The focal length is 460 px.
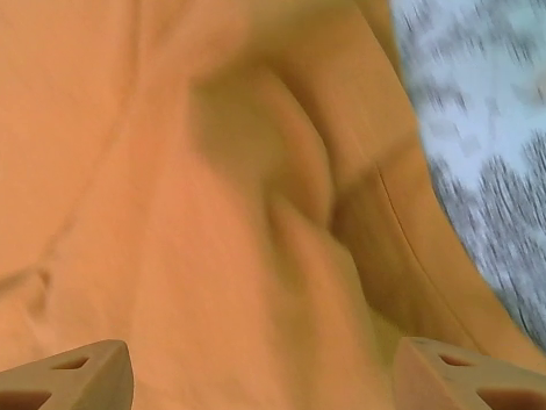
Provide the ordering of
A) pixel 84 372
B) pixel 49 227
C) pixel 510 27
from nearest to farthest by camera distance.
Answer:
1. pixel 84 372
2. pixel 510 27
3. pixel 49 227

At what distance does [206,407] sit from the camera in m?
0.164

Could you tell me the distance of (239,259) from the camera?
14.7cm

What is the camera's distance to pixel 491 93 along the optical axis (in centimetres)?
15.0

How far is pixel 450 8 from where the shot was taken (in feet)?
0.488

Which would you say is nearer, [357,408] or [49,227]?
[357,408]

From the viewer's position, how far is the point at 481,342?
0.168m

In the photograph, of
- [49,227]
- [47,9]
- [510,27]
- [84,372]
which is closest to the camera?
[84,372]

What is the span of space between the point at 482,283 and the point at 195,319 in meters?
0.102

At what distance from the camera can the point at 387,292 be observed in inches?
6.81

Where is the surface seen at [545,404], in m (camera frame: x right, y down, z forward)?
(0.042, 0.031, 0.071)

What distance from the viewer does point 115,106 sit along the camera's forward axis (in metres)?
0.199

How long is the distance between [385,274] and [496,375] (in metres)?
0.096

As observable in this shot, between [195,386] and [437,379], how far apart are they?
0.361 ft

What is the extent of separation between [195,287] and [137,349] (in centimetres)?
4.0

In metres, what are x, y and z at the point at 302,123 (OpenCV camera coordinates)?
(0.010, -0.028, 0.158)

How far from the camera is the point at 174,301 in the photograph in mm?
162

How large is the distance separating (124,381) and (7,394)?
2.4 centimetres

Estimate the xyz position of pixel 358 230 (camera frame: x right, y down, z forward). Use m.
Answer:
(0.032, 0.009, 0.171)

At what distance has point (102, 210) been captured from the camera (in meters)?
0.192

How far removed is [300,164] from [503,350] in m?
0.099

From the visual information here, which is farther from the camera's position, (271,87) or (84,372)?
(271,87)
